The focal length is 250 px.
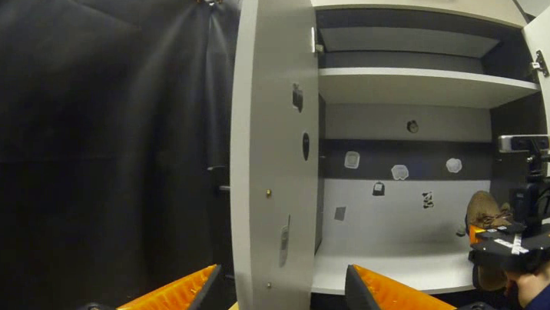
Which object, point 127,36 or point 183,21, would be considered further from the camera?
point 183,21

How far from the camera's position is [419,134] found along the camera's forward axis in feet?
1.654

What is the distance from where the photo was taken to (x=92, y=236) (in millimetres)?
435

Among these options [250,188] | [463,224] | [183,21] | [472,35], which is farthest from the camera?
[183,21]

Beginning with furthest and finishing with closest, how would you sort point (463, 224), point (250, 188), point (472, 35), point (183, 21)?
point (183, 21), point (463, 224), point (472, 35), point (250, 188)

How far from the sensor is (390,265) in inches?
18.24

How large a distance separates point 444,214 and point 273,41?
588mm

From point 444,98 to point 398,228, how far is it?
37.3 cm

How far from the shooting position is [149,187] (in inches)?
22.13

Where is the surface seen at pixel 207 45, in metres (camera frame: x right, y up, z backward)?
(-0.256, 0.463, -0.806)

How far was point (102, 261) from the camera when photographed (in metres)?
0.441

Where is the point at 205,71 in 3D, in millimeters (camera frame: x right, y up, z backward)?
(-242, 326, -783)

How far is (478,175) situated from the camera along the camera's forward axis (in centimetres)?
45.5

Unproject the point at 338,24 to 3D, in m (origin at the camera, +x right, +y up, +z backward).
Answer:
(0.131, 0.319, -0.445)

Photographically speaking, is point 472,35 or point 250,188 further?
point 472,35

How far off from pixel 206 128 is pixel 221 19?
50.6 cm

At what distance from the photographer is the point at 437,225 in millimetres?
499

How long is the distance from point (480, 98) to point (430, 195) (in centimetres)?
28.8

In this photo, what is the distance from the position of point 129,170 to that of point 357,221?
583 mm

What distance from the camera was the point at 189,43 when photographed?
2.329ft

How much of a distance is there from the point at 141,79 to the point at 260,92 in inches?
21.23

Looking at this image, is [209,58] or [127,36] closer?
[127,36]

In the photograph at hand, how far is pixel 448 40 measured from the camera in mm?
403
